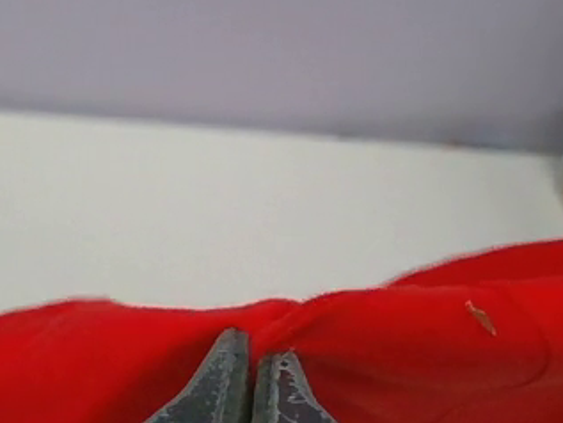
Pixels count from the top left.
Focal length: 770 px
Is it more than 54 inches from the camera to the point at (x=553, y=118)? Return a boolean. False
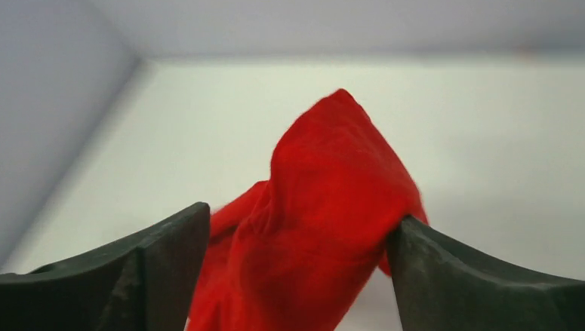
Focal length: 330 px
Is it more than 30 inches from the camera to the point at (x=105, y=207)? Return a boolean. False
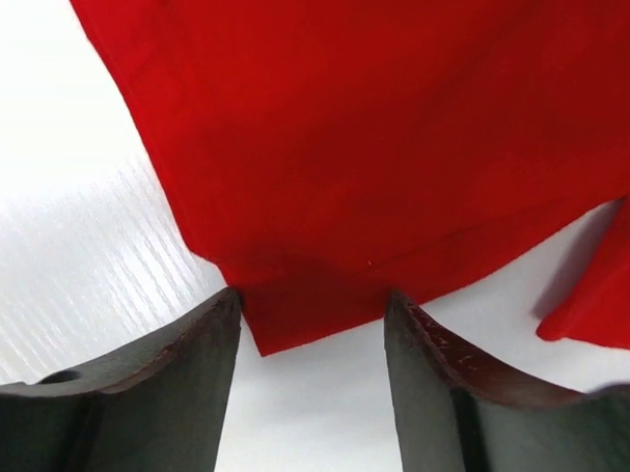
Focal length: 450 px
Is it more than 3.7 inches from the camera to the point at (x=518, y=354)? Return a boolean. True
